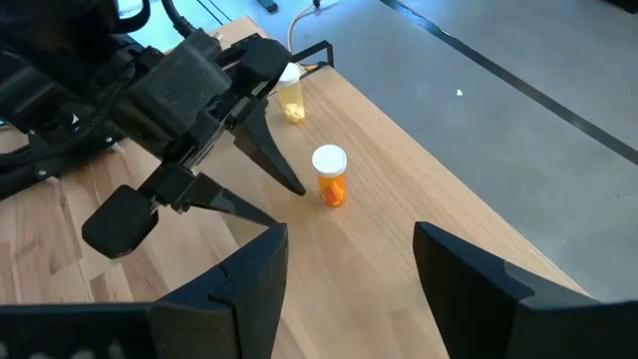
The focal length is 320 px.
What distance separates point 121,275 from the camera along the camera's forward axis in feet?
1.402

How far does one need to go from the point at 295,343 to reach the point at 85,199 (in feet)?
1.466

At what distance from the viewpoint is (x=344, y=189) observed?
274 millimetres

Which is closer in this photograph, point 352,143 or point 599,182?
point 352,143

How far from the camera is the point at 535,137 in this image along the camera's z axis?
1508 mm

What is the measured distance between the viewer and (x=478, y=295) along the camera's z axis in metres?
0.070

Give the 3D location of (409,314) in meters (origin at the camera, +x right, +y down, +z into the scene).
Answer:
(0.062, 0.101, 0.240)

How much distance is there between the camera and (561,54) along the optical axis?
177.2cm

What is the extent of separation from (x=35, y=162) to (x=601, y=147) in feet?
6.452

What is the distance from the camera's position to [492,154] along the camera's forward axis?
1.478m

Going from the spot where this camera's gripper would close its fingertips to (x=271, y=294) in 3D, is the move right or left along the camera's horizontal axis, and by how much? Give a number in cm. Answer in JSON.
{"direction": "left", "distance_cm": 2.4}

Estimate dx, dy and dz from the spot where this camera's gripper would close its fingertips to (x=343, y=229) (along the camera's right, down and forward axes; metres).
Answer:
(0.005, 0.025, 0.169)

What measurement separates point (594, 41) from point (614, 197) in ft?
3.375

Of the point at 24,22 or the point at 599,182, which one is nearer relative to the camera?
the point at 24,22

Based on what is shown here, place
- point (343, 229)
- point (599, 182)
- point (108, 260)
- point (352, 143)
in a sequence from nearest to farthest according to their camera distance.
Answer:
point (343, 229) < point (352, 143) < point (108, 260) < point (599, 182)

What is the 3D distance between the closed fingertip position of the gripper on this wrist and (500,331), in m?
0.053

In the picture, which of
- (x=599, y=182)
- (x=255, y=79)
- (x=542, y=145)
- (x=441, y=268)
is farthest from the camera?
(x=542, y=145)

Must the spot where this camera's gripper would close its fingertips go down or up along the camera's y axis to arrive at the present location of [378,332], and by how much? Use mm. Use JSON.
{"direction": "down", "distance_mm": 94}

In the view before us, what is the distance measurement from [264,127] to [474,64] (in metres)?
1.858

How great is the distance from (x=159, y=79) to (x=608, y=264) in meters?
1.589

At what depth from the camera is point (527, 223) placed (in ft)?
4.272

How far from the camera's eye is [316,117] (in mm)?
351

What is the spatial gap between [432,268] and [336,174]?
151 millimetres

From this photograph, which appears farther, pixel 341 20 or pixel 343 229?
pixel 341 20

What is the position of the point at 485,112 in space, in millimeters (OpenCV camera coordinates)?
(801, -337, 1605)

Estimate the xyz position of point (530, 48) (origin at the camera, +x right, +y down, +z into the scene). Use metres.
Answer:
(1.165, -0.746, 1.814)

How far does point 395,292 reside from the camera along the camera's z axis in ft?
0.818
